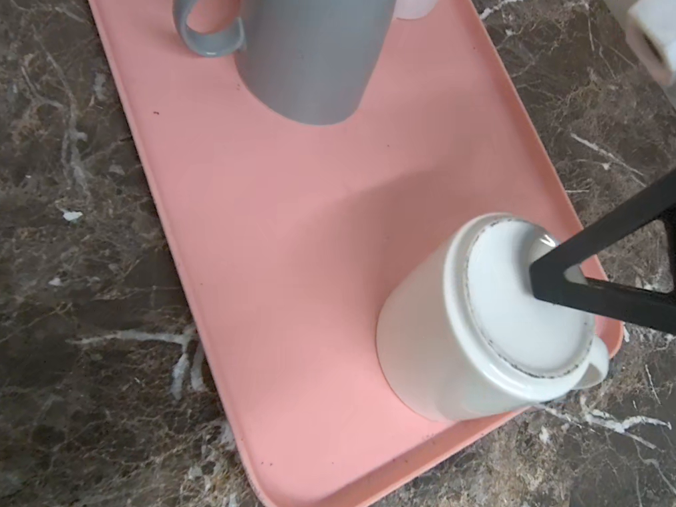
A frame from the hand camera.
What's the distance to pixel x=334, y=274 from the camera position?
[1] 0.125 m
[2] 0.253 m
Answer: 2
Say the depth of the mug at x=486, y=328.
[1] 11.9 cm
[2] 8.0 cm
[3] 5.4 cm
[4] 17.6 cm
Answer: 4
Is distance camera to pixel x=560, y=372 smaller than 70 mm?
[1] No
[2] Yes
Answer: 1
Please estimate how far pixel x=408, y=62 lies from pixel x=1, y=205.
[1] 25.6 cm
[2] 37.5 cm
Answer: 1
